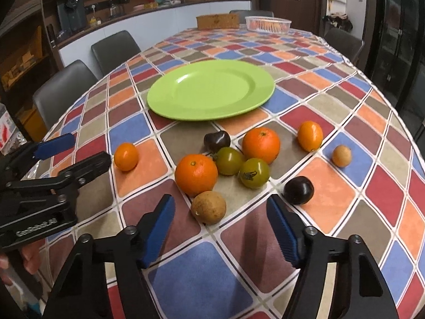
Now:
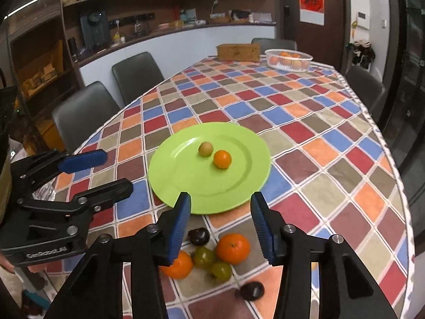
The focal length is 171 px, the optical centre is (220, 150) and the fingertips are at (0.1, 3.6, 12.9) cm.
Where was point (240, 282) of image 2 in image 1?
[279, 187]
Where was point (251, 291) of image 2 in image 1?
[298, 188]
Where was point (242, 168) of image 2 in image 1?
[245, 88]
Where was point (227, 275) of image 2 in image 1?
[265, 174]
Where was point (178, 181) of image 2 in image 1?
[181, 101]
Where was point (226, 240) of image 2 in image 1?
[252, 132]
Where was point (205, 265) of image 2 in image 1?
[234, 167]
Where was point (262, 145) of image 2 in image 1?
[262, 71]
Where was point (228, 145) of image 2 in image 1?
[227, 75]
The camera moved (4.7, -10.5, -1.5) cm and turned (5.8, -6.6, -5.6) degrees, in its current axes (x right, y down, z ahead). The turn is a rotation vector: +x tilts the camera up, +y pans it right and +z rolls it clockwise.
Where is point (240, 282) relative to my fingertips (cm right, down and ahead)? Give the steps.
In image 1: (279, 187)
Lens distortion: too large to triangulate
Depth by eye ≈ 16.3 cm
Right of the camera ≈ 2.4 cm
Down from the camera ≈ 16.3 cm
Offset = (right, down, depth) − fingertips = (2.4, 16.3, 16.3) − (0.1, 3.6, 12.9) = (2.3, 12.7, 3.4) cm
Is that point where the fingertips would close? no
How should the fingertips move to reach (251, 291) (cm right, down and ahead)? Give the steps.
In image 1: (298, 188)
Lens distortion: too large to triangulate
Depth by eye ≈ 13.9 cm
Right of the camera ≈ 3.4 cm
Down from the camera ≈ 15.6 cm
Offset = (right, down, depth) − fingertips = (3.4, 15.6, 13.9) − (0.1, 3.6, 12.9) = (3.3, 12.0, 1.0) cm
Is that point where the fingertips would close? no
